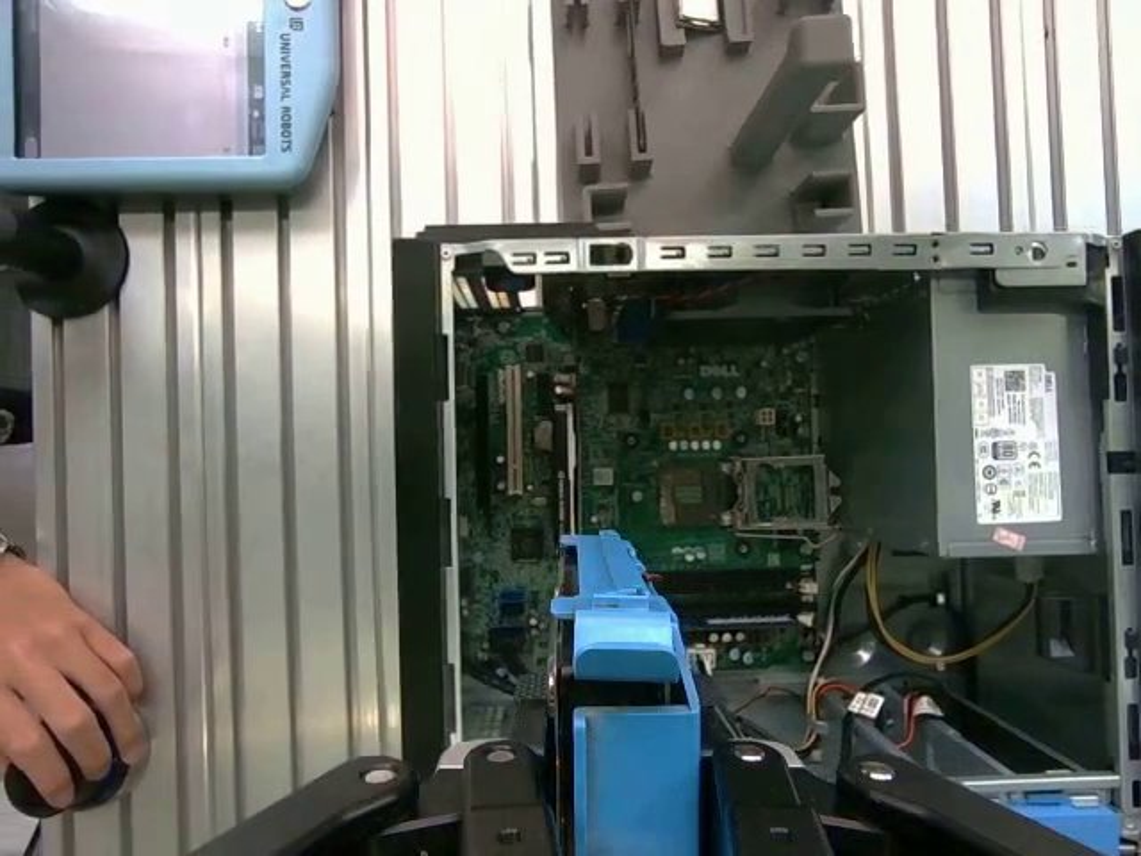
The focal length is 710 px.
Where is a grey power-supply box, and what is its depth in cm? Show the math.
Pixel: (999, 428)
Edges: (958, 275), (964, 556)
Size in the image = √((964 − 958)² + (556 − 275)²) = 281 px
Physical size ≈ 13.7 cm
Distance = focal length × physical size / size in the image = 710 × 13.7 / 281 = 34.6 cm
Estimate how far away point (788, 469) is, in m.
0.48
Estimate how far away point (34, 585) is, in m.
0.46
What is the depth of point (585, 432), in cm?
47.7
